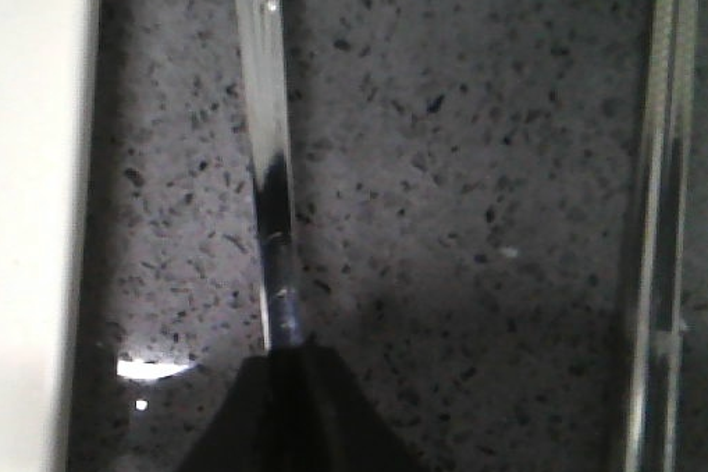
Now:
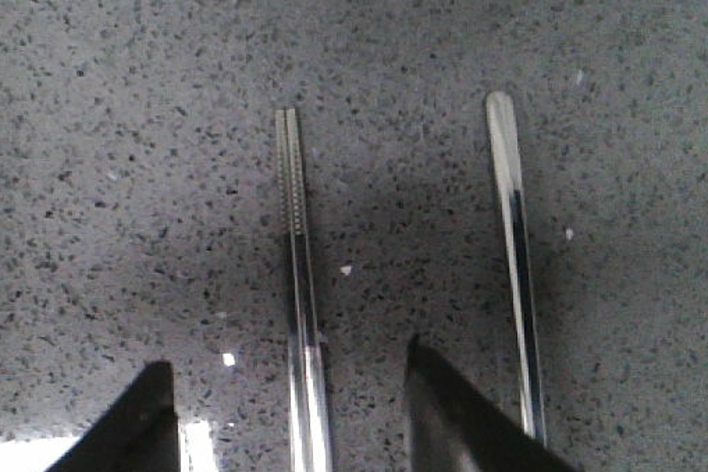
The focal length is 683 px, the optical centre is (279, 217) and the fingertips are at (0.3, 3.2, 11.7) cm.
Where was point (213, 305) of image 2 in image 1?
[499, 234]
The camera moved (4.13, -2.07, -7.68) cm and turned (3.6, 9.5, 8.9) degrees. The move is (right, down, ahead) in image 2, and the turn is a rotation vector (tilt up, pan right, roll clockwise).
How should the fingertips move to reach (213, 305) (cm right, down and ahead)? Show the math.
In image 1: (499, 234)
Lens distortion: small
Without the rotation = (499, 234) rotated by (-3.6, -9.5, -8.9) degrees = (383, 251)
Disparity in x = 383 - 213 = 170 px
Pixels from centre = 383 - 279 = 104 px
Depth = (focal length · move right - pixels from centre · move ahead) / disparity = (683 · 4.13 - 104 · (-7.68)) / 170 = (2820.79 - (-798.72)) / 170 = 3619.51 / 170 = 21.3 cm
Right of the camera = (x - centre x) · depth / focal length = (213 - 279) · 21.3 / 683 = -2.1 cm
Down from the camera = (y - centre y) · depth / focal length = (305 - 217) · 21.3 / 683 = 2.7 cm
Offset = (right, down, depth) - fingertips = (-2.1, 2.7, 21.3) - (0.3, 3.2, 11.7) = (-2.4, -0.5, 9.6) cm
If I closed now, would that point be between the fingertips? no
